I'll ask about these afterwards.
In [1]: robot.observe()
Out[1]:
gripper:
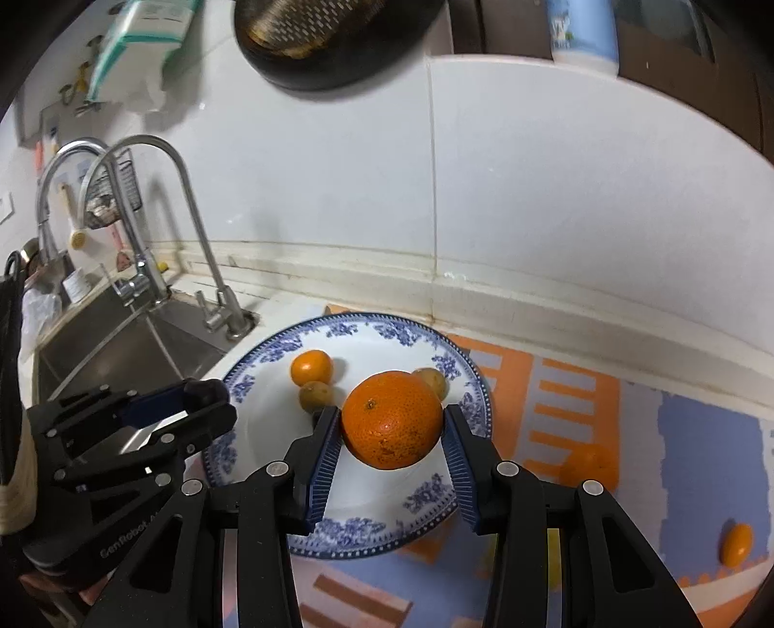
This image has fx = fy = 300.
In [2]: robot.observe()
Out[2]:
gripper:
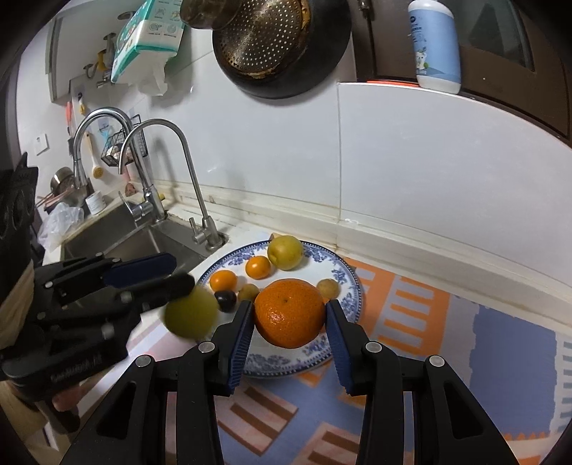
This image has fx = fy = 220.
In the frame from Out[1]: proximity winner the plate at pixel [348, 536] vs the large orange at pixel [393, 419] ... the large orange
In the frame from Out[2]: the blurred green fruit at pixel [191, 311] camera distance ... 0.123 metres
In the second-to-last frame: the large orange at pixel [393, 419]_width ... 0.038 metres
